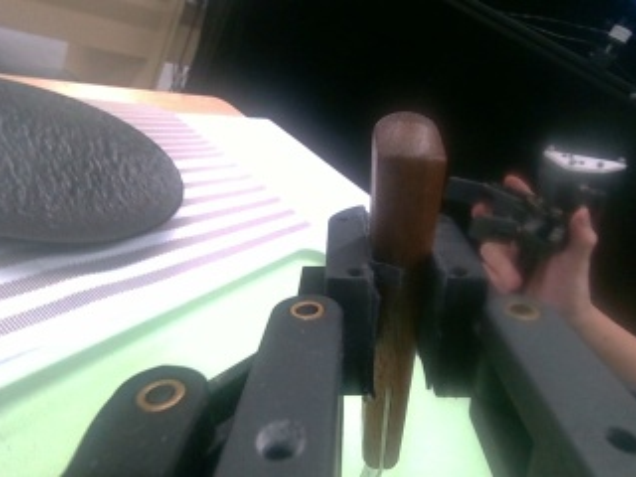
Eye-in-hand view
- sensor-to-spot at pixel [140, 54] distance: 170 cm
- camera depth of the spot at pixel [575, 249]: 38 cm
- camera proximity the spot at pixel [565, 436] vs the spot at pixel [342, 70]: the spot at pixel [565, 436]
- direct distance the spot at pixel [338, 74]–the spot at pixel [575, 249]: 102 cm
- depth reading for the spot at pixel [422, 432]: 29 cm
